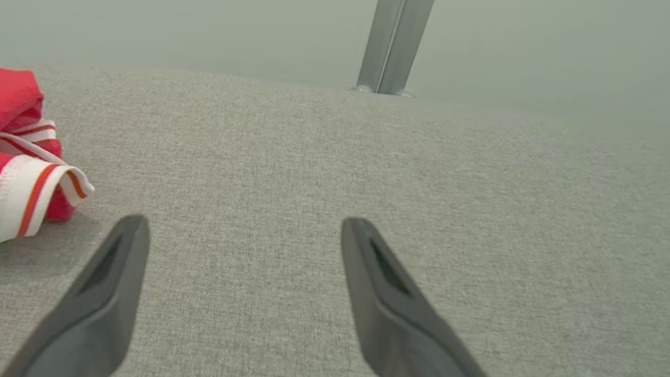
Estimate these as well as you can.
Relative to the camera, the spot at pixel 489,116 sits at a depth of 43.7 centimetres.
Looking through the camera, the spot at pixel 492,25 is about 71.8 centimetres away.
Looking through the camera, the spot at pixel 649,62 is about 76.8 centimetres away.
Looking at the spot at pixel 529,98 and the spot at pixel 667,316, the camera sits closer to the spot at pixel 667,316.
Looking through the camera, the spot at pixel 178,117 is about 33.0 centimetres away.
